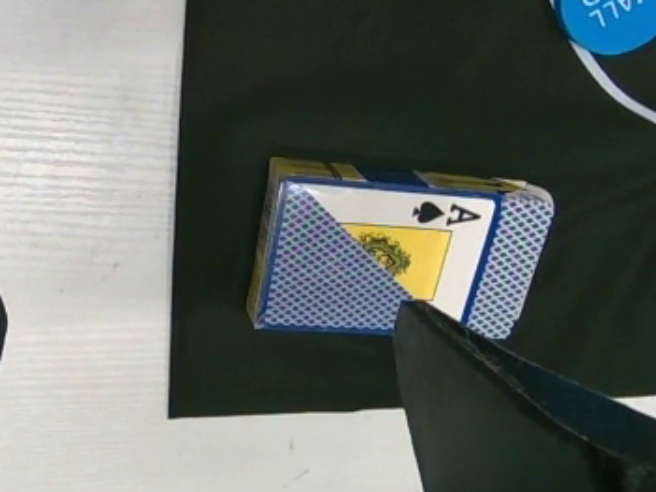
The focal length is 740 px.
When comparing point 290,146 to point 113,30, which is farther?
point 290,146

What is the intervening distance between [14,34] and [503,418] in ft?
0.703

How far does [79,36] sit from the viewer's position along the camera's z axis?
246 millimetres

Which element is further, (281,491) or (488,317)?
(281,491)

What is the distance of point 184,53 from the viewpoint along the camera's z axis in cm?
25.8

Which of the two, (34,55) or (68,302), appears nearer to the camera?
(34,55)

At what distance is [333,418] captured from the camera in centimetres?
34.8

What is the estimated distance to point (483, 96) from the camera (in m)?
0.297

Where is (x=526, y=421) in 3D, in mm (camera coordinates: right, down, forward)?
(23, 21, 91)

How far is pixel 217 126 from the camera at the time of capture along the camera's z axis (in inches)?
10.74

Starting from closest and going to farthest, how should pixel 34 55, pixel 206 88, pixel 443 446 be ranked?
pixel 443 446, pixel 34 55, pixel 206 88

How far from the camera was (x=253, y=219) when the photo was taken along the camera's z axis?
11.51 inches

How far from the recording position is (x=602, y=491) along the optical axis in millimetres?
74

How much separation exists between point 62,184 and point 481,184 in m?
0.163

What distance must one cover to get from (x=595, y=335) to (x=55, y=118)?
0.863 feet

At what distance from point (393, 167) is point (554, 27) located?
8.0 centimetres

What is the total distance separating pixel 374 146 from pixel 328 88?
3.1 cm

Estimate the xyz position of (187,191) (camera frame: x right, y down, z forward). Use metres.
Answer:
(-0.054, -0.021, 0.280)

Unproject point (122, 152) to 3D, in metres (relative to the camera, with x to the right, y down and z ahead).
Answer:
(-0.077, -0.035, 0.267)

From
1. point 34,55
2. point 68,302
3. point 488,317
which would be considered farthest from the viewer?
point 488,317

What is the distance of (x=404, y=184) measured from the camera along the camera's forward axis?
28.4cm

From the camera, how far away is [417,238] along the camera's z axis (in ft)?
0.960
